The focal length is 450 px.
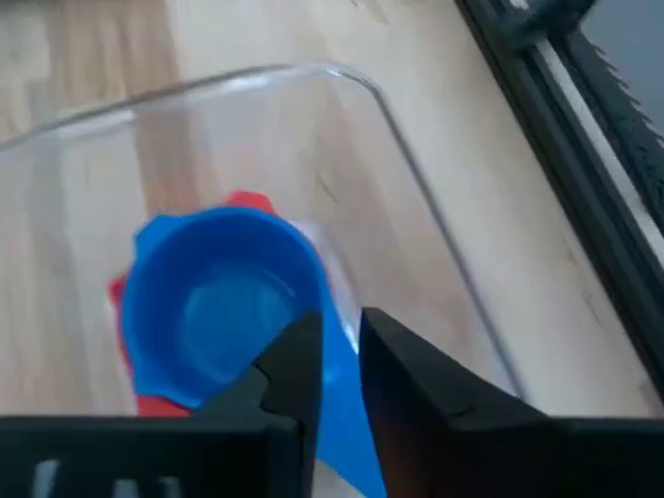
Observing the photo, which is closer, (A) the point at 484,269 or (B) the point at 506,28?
(A) the point at 484,269

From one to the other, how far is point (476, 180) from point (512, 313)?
3.06 inches

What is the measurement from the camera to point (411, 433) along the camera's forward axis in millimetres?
71

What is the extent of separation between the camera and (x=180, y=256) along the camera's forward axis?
18.8cm

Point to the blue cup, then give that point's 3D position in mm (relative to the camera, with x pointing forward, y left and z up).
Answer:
[213,311], at (197, 53, -28)

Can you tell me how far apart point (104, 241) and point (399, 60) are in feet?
0.693

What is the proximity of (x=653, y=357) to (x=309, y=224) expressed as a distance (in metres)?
0.187

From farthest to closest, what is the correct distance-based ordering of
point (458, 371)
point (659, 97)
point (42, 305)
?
point (659, 97) → point (42, 305) → point (458, 371)

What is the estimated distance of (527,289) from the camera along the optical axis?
24.4 cm

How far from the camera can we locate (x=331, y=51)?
11.47 inches

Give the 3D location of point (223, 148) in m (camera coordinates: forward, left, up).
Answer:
(0.263, 0.065, 0.059)

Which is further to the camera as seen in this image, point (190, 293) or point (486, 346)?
point (486, 346)

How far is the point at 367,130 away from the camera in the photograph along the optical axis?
27.2 cm

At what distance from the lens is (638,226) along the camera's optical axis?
24.2 cm

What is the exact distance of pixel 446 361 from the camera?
7.8cm

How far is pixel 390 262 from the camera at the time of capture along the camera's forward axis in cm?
24.4

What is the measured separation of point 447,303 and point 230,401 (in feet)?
0.629

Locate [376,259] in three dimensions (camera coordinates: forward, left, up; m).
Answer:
(0.244, -0.024, -0.006)
